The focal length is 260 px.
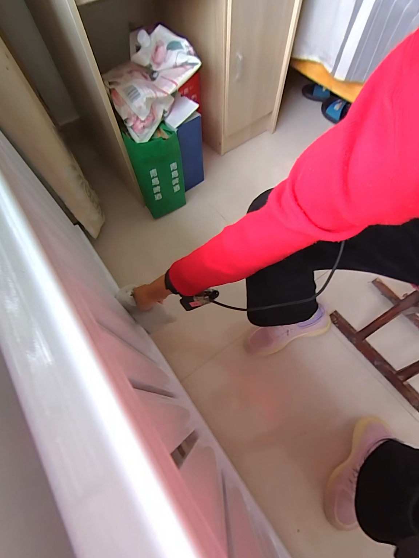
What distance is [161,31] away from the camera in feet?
2.291

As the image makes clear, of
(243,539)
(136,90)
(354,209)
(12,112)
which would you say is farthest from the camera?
(136,90)

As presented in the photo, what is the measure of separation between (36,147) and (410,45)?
0.740m

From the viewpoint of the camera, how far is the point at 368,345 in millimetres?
737

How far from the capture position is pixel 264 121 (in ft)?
3.694

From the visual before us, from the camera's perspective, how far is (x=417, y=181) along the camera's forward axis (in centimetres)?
16.0

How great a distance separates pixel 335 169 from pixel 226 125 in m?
0.981

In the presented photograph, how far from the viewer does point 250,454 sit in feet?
3.210

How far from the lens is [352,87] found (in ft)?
2.945

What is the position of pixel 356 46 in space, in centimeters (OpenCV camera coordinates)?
(46.2, -73.2, 81.5)

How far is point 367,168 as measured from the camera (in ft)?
0.560

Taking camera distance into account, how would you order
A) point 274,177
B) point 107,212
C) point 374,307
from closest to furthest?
point 374,307
point 107,212
point 274,177

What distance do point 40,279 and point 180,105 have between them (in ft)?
2.787

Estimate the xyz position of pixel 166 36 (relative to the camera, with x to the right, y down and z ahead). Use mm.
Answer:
(-120, -673, 716)

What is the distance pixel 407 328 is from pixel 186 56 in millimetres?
1052

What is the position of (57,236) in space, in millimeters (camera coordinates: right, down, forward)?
(-375, -105, 638)

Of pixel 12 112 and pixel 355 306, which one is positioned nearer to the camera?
pixel 12 112

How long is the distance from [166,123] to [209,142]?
304 millimetres

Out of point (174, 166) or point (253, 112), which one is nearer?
point (174, 166)

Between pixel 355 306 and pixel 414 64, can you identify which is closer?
pixel 414 64

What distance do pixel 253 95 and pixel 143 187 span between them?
1.892ft

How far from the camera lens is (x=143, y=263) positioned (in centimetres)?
95.8

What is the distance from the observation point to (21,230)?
18.7 centimetres
